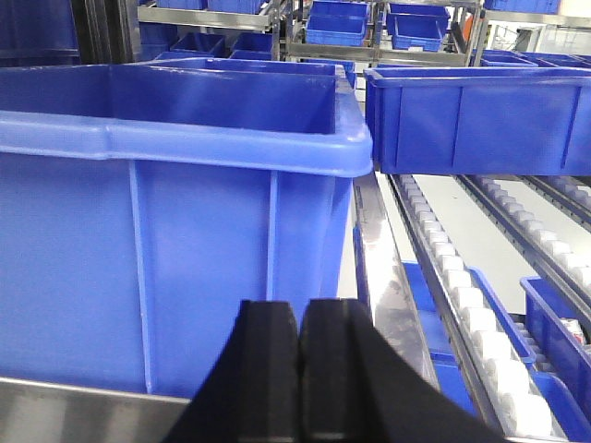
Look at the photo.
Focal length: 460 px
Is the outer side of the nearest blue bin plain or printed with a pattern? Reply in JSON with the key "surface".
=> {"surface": "plain"}
Give me the depth of the steel rail at (75, 411). Measure in cm.
=> I'd say 27.7 centimetres.
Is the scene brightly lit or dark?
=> The scene is brightly lit.
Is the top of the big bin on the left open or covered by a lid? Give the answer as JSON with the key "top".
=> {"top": "open"}
Depth to the large blue bin at (185, 232), please. Measure in cm.
=> Approximately 24.2 centimetres.
